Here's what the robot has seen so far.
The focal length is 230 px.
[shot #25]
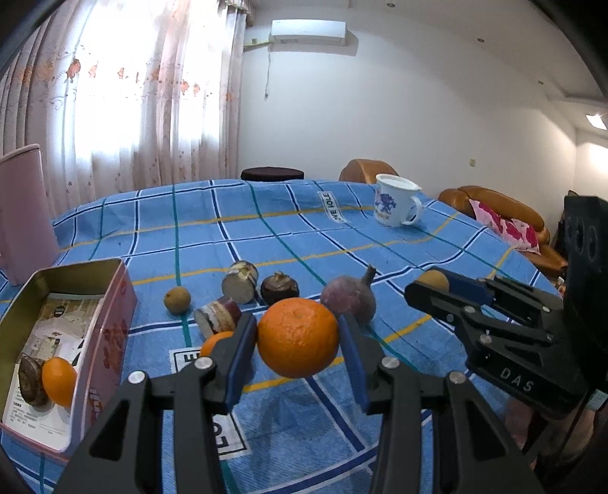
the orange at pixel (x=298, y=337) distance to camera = 108 mm
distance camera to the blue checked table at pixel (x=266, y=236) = 368 mm
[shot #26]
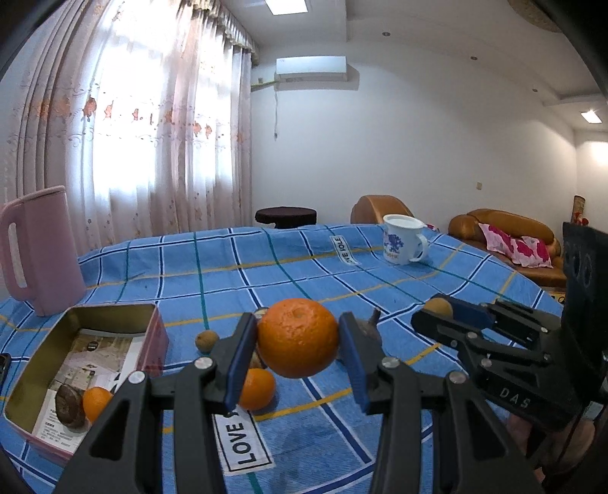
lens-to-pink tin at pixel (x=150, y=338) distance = 184 mm
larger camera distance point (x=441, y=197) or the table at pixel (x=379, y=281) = point (x=441, y=197)
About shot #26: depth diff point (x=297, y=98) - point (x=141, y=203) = 1121 mm
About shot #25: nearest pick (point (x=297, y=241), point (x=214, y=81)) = point (x=297, y=241)
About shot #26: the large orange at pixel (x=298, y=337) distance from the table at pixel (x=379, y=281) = 332 mm
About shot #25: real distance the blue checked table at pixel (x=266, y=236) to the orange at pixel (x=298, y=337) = 275 mm
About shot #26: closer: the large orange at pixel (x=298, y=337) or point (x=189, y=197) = the large orange at pixel (x=298, y=337)
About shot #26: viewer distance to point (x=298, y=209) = 2375 mm
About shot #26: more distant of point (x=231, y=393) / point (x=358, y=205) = point (x=358, y=205)
